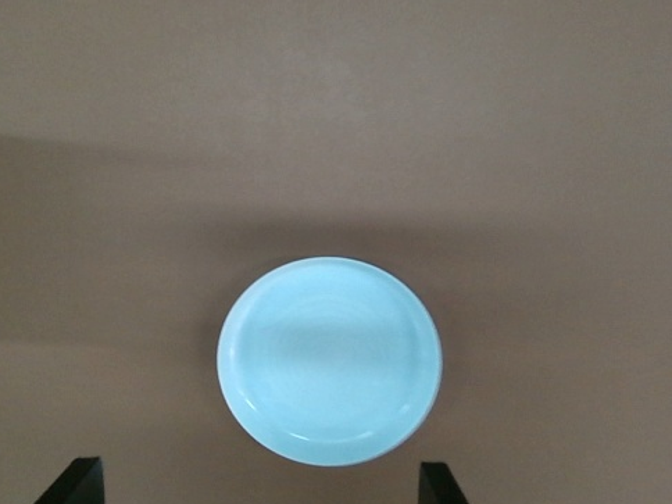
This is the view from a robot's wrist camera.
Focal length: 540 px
In this image, the depth of the point at 610,488 is roughly 48 centimetres.
Measured from the camera, the point at 96,308 is 45 centimetres away.
From the lens, the point at 283,385 is about 46 centimetres away.
The camera is separated from the point at 493,318 by 46 centimetres.
In this image, the depth of the point at 428,145 is roughly 43 centimetres.
Relative to the camera, the point at 74,375 sits at a depth of 46 centimetres.
